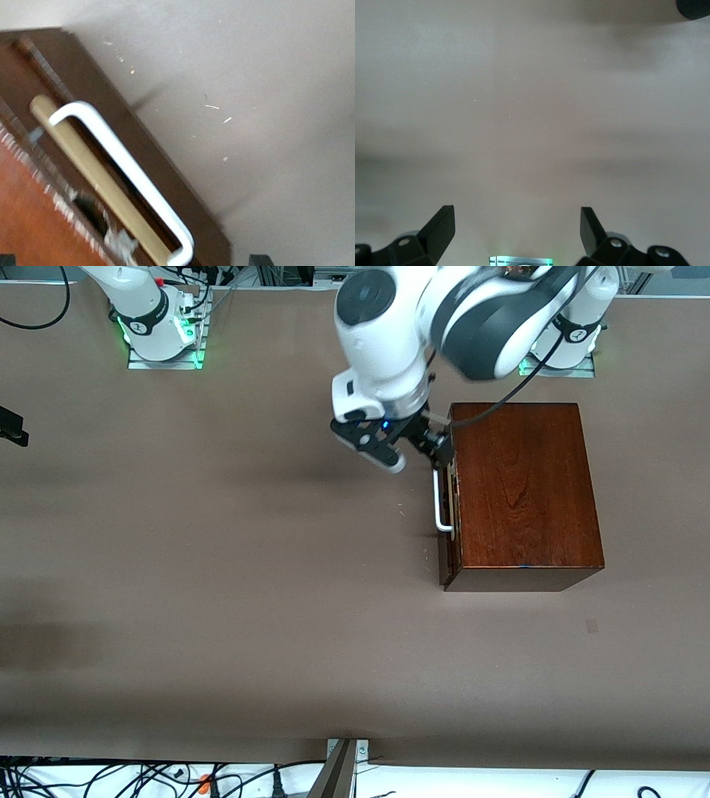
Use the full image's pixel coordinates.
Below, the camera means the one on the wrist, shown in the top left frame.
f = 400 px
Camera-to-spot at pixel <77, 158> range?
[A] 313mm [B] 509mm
[A]
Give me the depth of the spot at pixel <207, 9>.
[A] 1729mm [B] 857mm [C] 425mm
[C]
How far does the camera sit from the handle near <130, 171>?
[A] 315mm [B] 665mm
[A]
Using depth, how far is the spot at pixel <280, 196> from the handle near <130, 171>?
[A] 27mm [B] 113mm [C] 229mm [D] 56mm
[C]
